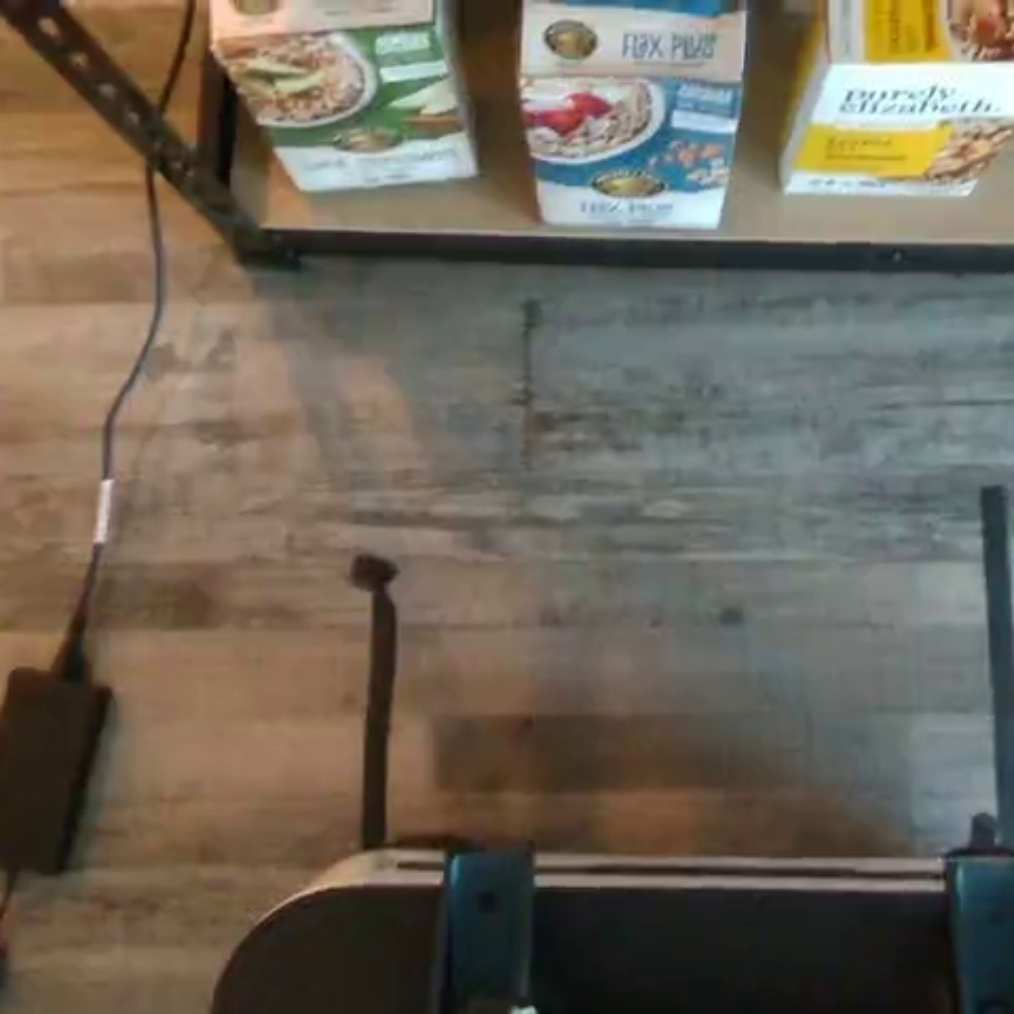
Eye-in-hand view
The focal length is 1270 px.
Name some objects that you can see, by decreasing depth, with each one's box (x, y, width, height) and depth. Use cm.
- white box: [211, 0, 266, 192]; 75.5 cm
- blue cereal box: [520, 0, 226, 228]; 72.8 cm

